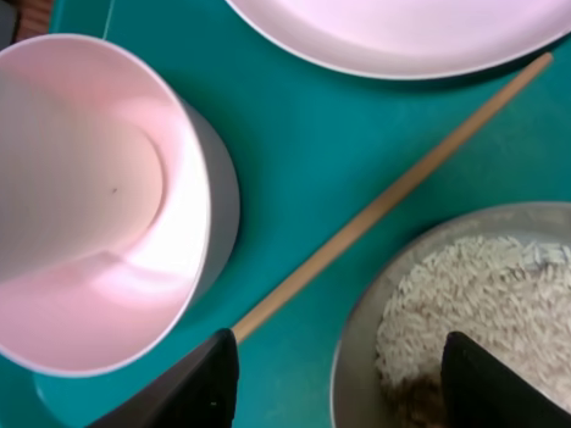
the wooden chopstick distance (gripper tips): 0.086 m.
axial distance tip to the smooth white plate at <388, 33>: 0.090 m.
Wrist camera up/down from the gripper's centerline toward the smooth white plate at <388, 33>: Up.
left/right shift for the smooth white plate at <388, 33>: Right by 0.018 m.
